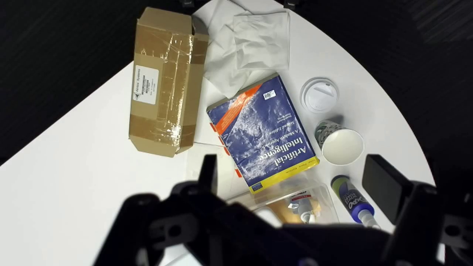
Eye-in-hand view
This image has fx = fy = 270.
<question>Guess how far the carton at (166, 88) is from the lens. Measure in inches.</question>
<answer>The carton at (166, 88) sits about 22.8 in away.</answer>
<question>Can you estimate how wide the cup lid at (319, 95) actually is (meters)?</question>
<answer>That'd be about 0.086 m.</answer>
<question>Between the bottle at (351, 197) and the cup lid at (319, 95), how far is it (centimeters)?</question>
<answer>I'd say 24.6 cm.</answer>
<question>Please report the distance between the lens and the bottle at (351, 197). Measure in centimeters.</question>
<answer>62.1 cm from the camera.</answer>
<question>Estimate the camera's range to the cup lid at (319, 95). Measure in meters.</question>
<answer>I'd say 0.633 m.</answer>
